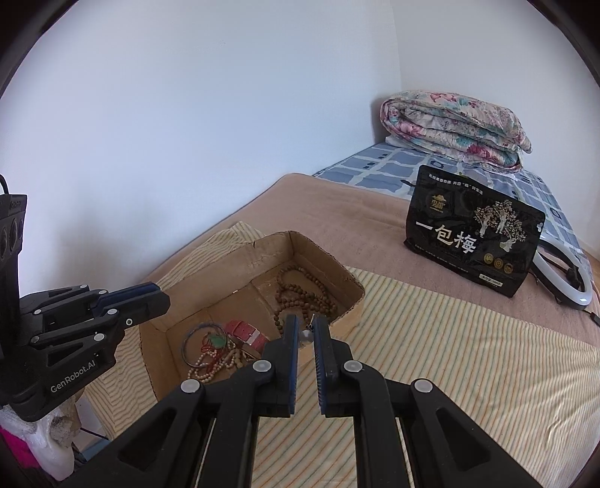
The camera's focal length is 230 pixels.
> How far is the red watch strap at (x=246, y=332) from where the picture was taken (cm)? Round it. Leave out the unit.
23
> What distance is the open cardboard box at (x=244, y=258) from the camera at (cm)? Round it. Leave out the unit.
33
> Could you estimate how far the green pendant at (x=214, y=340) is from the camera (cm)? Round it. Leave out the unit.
27
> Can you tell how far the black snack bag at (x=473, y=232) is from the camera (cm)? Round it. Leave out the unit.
29
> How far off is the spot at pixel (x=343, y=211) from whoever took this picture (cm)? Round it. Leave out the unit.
50
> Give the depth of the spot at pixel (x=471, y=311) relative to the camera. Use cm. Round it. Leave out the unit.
26
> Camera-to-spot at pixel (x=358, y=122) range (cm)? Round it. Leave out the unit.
85
